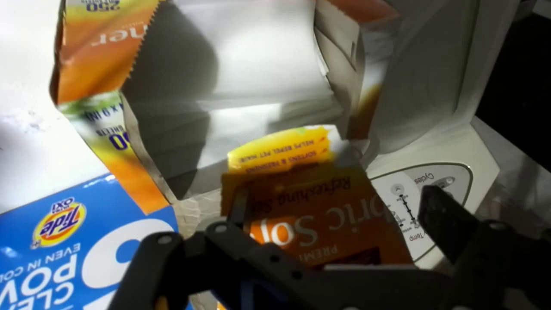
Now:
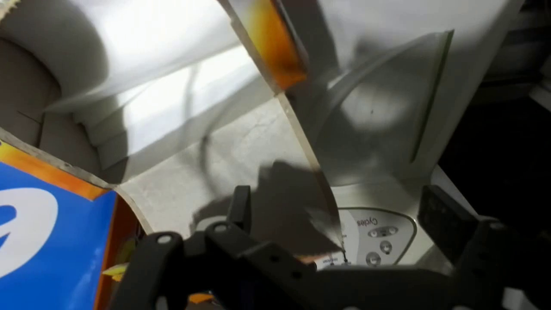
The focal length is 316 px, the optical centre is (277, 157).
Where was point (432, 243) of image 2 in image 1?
[491, 184]
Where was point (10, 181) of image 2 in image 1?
[123, 215]
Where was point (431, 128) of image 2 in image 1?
[473, 75]
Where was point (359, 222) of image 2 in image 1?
[416, 180]
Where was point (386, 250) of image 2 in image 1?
hidden
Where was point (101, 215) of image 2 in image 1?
hidden
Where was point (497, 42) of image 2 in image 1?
out of view
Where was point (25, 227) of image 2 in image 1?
hidden
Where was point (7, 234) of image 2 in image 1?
hidden
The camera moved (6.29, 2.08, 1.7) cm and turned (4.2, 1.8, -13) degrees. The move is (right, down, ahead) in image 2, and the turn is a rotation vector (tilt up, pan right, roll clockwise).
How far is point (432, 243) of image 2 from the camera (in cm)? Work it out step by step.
Match in image 1: (491, 184)
Lens distortion: small
With the camera's turn undone = (491, 184) rotated by (-4.2, -1.8, 13) degrees = (466, 253)
Shift in x = 466 − 432 = 34 px
Pixels from centre = 466 − 277 = 189 px
Depth = (focal length × move right − pixels from centre × move ahead) / shift = (316 × 6.29 − 189 × 1.7) / 34 = (1987.64 − 321.3) / 34 = 1666.34 / 34 = 49.0 cm
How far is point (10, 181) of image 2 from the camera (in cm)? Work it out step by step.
Match in image 1: (123, 215)
Lens distortion: small
With the camera's turn undone = (123, 215) rotated by (-4.2, -1.8, 13) degrees = (97, 202)
Shift in x = 97 − 10 = 87 px
Pixels from centre = 97 − 277 = -180 px
Depth = (focal length × move right − pixels from centre × move ahead) / shift = (316 × 6.29 − (-180) × 1.7) / 87 = (1987.64 − (-306)) / 87 = 2293.64 / 87 = 26.4 cm
